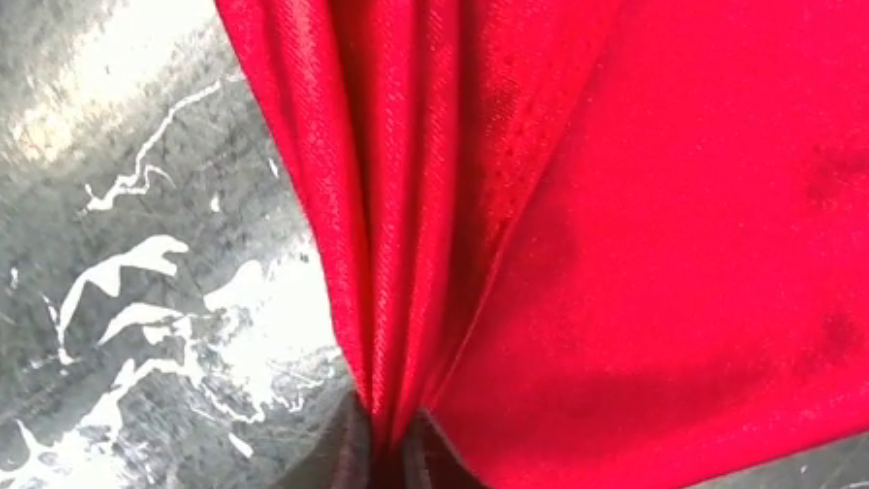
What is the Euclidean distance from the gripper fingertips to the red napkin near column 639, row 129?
About 7.1 cm straight-line.
